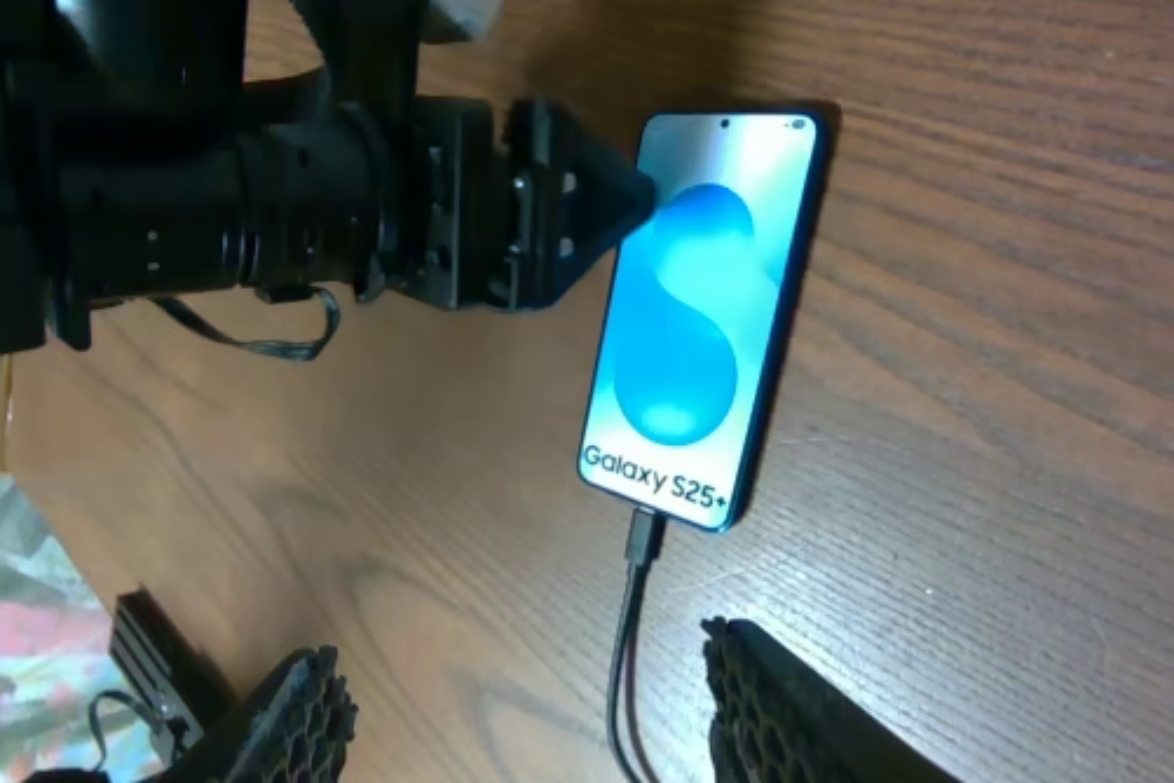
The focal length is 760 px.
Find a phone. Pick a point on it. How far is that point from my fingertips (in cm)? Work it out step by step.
Where the fingertips would meet: pixel (495, 697), depth ~ 9.5 cm
Phone: pixel (708, 268), depth ~ 29.1 cm
Ahead = object depth - fingertip depth = 29.1 - 9.5 = 19.6 cm
Right of the fingertips ~ 8.1 cm
Down from the fingertips ~ -9.2 cm
Distance = sqrt(ahead**2 + right**2 + down**2) = sqrt(19.6**2 + 8.1**2 + (-9.2)**2) = 23.1 cm
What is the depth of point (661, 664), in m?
0.32
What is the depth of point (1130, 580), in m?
0.22
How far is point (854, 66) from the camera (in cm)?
26.0
